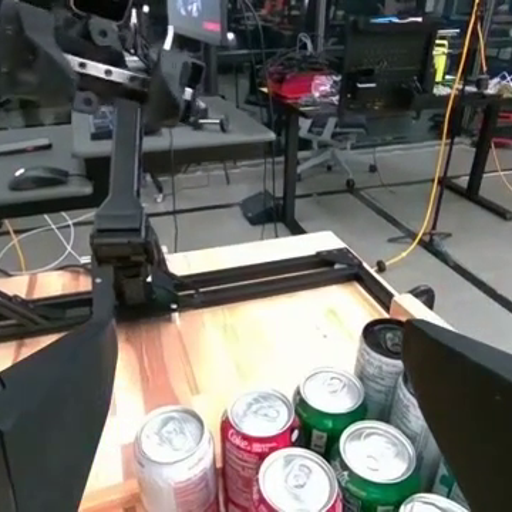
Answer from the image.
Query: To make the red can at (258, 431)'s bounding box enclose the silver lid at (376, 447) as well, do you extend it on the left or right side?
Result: right
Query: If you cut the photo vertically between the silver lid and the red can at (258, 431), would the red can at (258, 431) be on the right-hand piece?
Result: no
